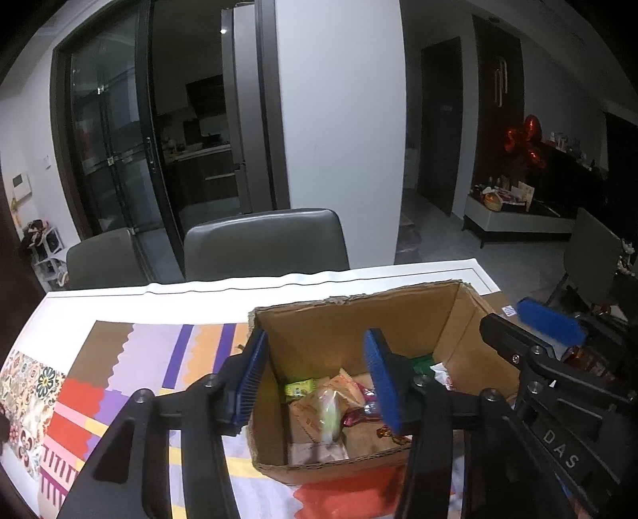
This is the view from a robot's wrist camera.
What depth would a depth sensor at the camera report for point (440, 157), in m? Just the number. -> 2.442
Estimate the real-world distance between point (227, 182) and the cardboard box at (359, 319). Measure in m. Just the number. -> 3.192
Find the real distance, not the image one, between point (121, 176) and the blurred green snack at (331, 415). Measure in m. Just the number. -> 1.692
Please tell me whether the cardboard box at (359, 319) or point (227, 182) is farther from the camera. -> point (227, 182)
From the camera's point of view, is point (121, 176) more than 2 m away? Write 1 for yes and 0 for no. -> 0
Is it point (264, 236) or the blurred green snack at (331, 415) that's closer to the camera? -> blurred green snack at (331, 415)
